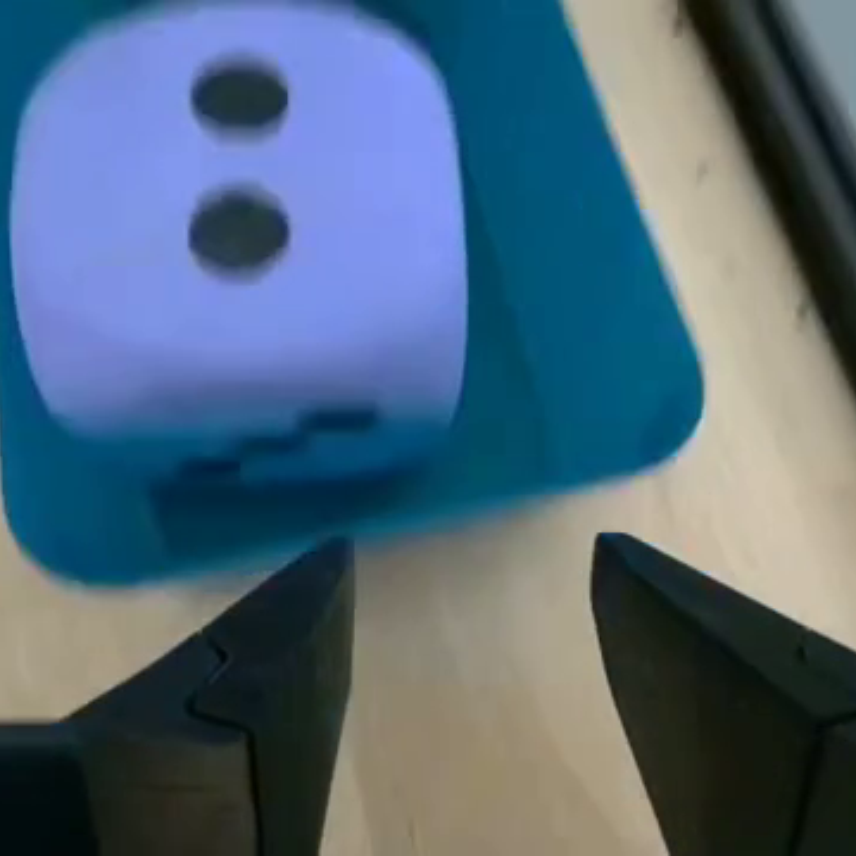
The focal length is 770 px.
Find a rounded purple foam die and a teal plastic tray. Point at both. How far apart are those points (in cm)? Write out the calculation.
Rounded purple foam die: at (241, 217), depth ≈ 12.6 cm
Teal plastic tray: at (586, 388), depth ≈ 18.2 cm
Difference in the image plane ≈ 7.5 cm
Depth difference = 18.2 − 12.6 = 5.6 cm
Total distance = √(difference in the image plane² + depth difference²) = √(7.5² + 5.6²) = 9.4 cm
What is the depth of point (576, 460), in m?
0.188
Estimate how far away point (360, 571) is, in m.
0.190
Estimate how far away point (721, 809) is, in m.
0.071
